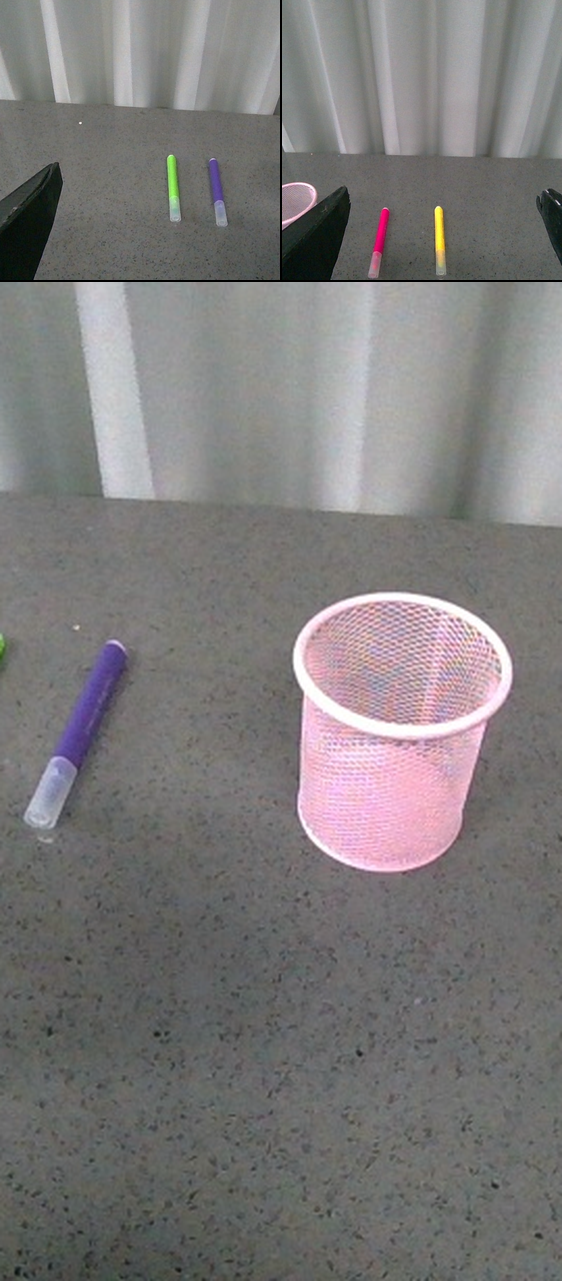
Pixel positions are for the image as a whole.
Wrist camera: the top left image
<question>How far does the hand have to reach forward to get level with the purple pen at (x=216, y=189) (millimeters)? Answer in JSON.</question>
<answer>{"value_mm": 252}</answer>
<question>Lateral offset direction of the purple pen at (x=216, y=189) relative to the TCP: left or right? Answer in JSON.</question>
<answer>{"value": "right"}</answer>
